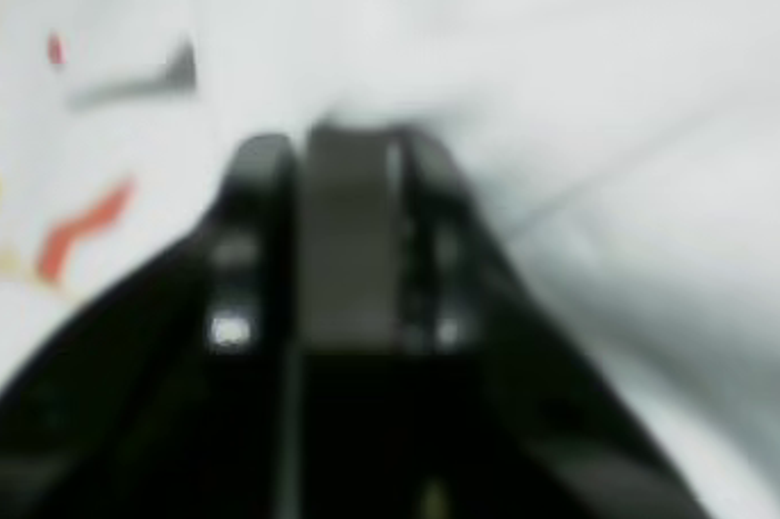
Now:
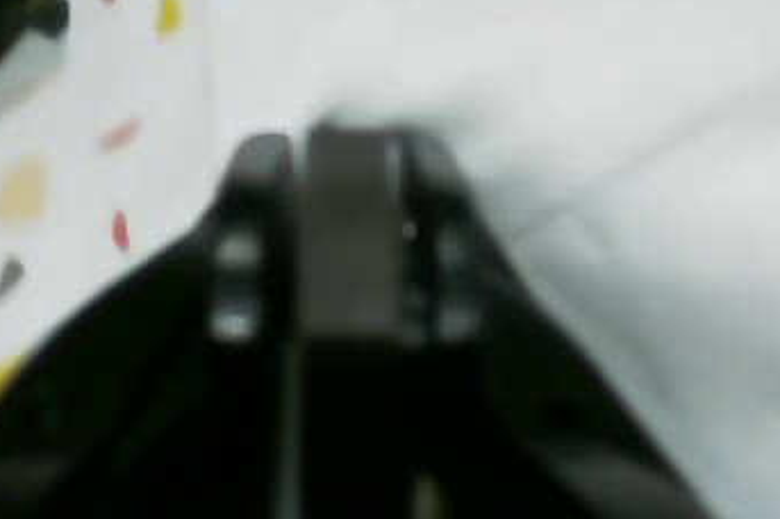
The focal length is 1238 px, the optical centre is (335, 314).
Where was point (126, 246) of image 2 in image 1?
[58, 63]
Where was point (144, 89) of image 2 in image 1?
out of view
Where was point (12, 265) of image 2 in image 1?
out of view
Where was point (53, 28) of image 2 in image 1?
out of view
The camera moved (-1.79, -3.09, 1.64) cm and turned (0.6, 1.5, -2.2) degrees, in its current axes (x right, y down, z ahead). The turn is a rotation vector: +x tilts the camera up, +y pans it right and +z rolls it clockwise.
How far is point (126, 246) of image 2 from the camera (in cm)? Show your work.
Same point in image 1: (58, 63)
Lens distortion: small
Corrected for the turn = (58, 63) rotated by (-0.6, -1.5, 2.2) degrees = (34, 64)
Disparity in y = 64 - 246 = -182 px
Pixels from centre = 64 - 314 = -250 px
Depth = (focal length * move down - pixels from centre * move ahead) / disparity = (1238 * (-3.09) - (-250) * 1.64) / (-182) = (-3825.42 - (-410)) / (-182) = -3415.42 / (-182) = 18.8 cm
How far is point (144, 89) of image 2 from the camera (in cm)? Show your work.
Same point in image 1: out of view, so can't triangulate
Estimated depth ~ 20.0 cm
